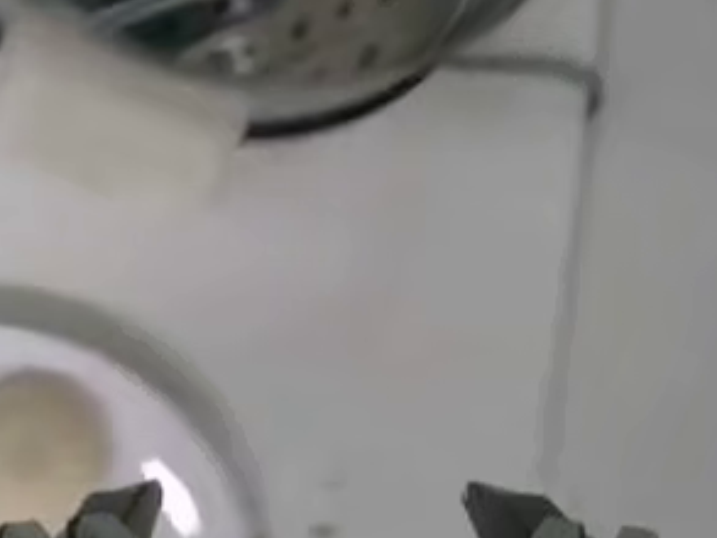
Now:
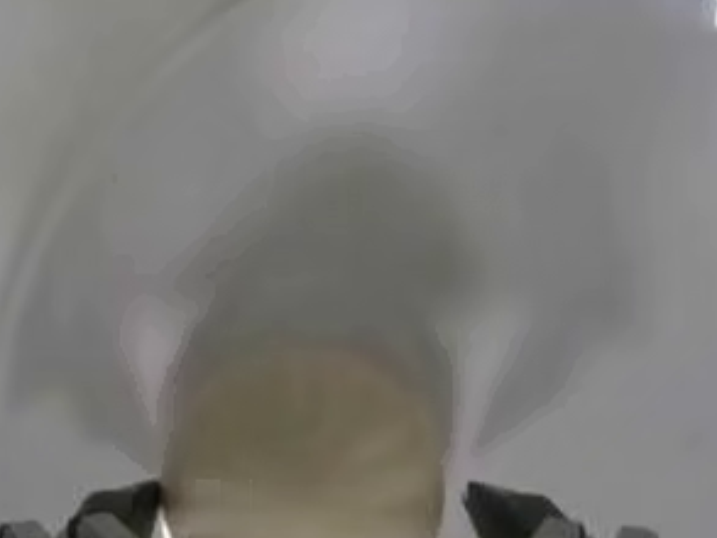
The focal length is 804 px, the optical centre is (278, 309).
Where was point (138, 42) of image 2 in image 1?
out of view
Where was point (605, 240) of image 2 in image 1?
[66, 483]
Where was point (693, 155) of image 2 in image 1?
[121, 440]
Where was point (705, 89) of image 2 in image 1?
[129, 406]
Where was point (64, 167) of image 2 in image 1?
out of view
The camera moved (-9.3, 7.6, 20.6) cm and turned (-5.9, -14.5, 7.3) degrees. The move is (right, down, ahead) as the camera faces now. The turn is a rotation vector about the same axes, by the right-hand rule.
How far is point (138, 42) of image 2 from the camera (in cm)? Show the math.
In image 1: out of view, so can't triangulate
Depth ≈ 24.3 cm
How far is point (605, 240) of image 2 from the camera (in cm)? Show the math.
In image 1: (66, 483)
Lens distortion: small
Corrected for the turn = (66, 483) rotated by (5.9, 14.5, -7.3) degrees = (293, 405)
Shift in x = 293 - 605 = -312 px
Pixels from centre = 293 - 278 = 15 px
Depth = (focal length × move right - pixels from centre × move ahead) / shift = (804 × (-9.3) - 15 × 20.6) / (-312) = (-7477.2 - 309) / (-312) = -7786.2 / (-312) = 25.0 cm
